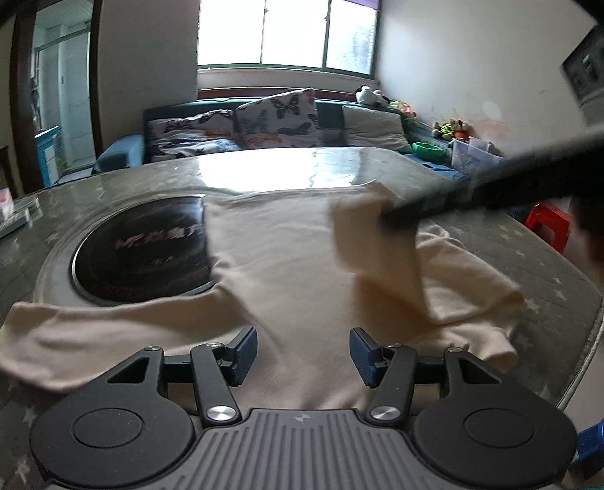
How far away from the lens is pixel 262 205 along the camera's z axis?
1.136ft

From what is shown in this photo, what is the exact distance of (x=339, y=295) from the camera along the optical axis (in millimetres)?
221

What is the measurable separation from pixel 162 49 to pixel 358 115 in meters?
1.620

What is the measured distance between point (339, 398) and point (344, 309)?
0.076 m

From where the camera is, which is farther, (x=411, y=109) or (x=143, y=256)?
(x=411, y=109)

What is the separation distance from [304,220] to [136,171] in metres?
0.391

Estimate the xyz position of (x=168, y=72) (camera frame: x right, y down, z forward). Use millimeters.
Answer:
(-951, -1354, 1458)

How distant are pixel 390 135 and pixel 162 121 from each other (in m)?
1.772

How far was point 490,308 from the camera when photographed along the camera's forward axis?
0.211 meters

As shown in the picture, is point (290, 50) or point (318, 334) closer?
point (318, 334)

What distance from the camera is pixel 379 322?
19.7cm

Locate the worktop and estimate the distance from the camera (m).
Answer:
[529,241], 0.355 m

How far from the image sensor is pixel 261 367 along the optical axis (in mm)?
160

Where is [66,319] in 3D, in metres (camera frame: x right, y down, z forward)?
(-0.204, 0.047, 0.172)

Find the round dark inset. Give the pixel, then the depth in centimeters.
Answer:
[139,256], 25.6 centimeters

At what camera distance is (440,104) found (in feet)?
6.583

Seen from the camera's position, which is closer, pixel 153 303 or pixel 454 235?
pixel 153 303

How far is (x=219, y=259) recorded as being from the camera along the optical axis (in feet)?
0.797

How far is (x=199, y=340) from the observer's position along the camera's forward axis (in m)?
0.180
